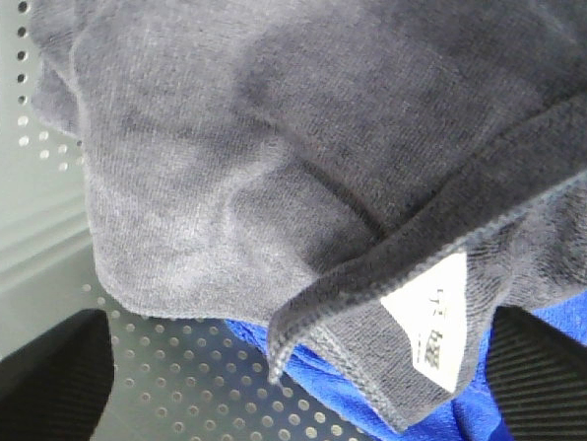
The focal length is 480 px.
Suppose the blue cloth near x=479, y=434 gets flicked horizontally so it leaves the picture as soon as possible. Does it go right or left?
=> right
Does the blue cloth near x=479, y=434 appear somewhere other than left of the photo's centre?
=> yes
